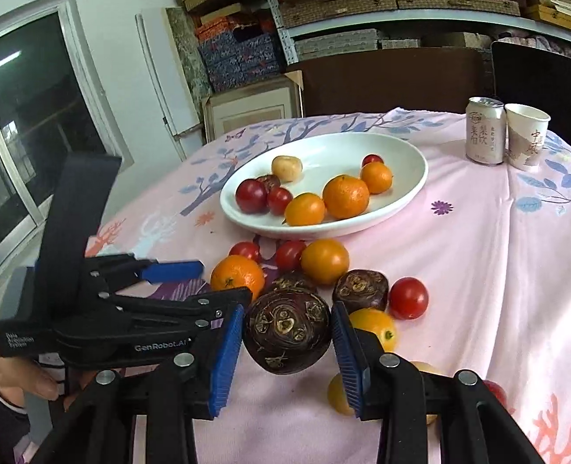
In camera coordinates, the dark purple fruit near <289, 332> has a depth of 4.1 inches.
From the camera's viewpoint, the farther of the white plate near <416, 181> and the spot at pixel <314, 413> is the white plate near <416, 181>.
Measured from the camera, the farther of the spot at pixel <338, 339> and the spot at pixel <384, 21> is the spot at pixel <384, 21>.
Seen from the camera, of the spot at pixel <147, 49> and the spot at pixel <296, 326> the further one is the spot at pixel <147, 49>.
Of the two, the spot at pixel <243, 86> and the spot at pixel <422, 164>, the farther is the spot at pixel <243, 86>.
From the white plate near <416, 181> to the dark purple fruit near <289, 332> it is 9.1 inches.
